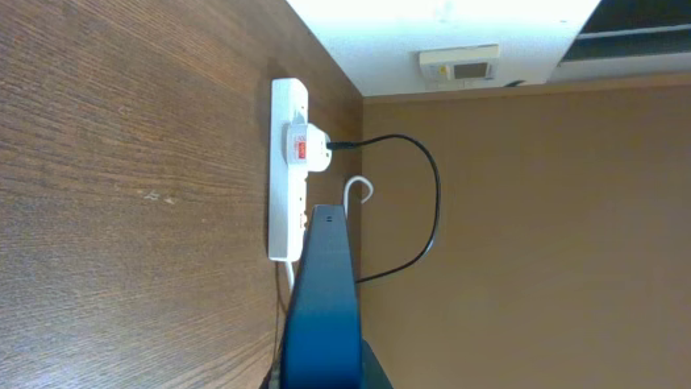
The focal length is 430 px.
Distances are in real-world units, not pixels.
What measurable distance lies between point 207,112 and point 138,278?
0.149 metres

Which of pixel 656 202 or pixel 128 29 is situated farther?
pixel 656 202

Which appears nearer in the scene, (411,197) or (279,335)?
(279,335)

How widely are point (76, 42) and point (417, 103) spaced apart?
0.743 metres

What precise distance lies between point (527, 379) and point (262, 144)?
0.684 m

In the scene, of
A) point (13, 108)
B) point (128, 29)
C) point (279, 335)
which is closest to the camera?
point (13, 108)

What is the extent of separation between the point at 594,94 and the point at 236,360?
31.21 inches

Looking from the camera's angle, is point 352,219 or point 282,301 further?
point 352,219

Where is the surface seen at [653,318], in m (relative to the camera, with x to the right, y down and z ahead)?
(0.547, 0.221, 0.764)

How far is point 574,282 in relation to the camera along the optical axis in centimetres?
79.9

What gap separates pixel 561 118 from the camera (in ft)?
2.732

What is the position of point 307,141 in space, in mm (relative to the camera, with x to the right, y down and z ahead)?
(-40, -55, 449)

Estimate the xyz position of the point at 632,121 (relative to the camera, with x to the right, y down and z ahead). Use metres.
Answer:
(0.527, -0.133, 0.803)

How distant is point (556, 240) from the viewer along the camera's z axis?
814mm

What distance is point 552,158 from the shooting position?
82.9 centimetres

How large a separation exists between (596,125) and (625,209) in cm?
16.2

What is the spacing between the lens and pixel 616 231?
2.595 ft

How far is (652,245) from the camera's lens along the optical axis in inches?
30.52

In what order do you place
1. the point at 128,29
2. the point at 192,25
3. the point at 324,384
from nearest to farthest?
the point at 324,384, the point at 128,29, the point at 192,25

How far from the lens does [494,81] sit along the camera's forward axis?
82.9 centimetres

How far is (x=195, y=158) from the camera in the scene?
1.113ft

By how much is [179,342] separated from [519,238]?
0.689 m

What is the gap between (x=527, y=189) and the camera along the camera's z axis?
32.86 inches
